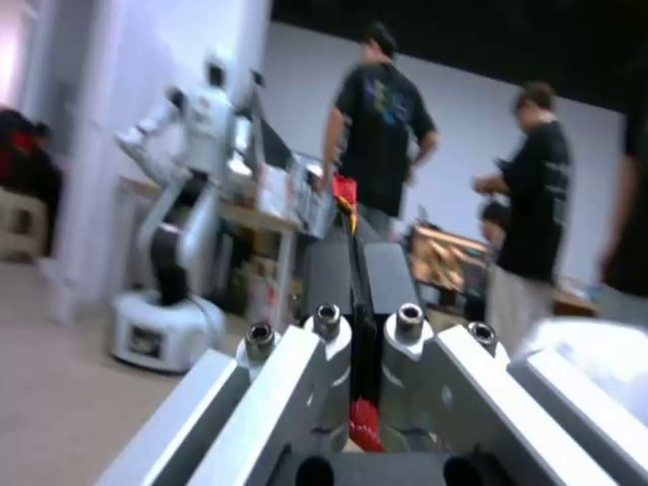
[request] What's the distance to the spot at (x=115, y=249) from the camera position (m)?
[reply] 2.20 metres from the camera.
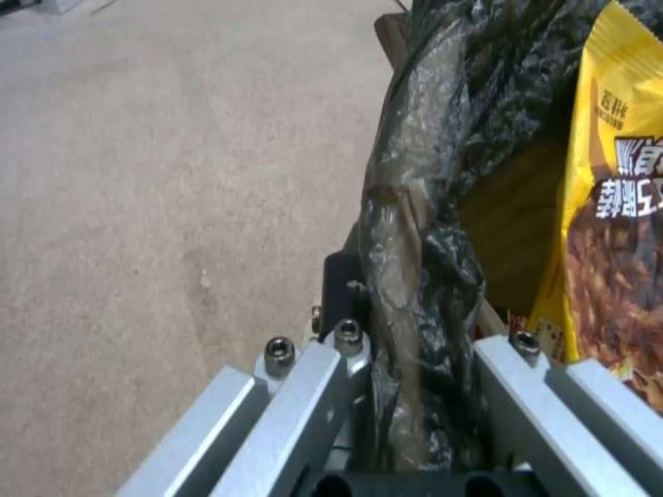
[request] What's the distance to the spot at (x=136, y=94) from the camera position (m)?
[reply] 0.79 metres from the camera.
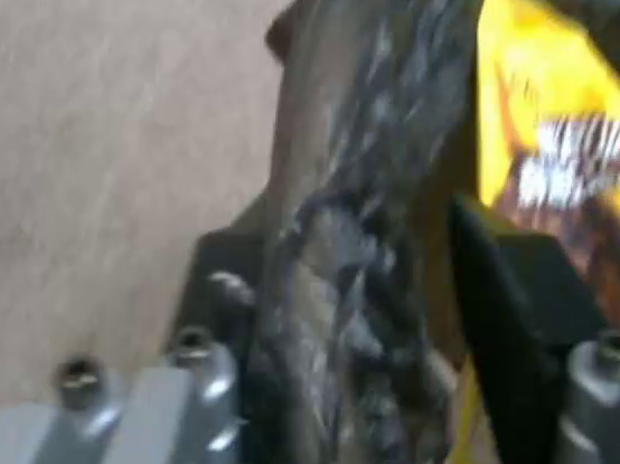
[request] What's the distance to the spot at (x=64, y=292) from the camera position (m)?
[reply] 0.35 metres from the camera.
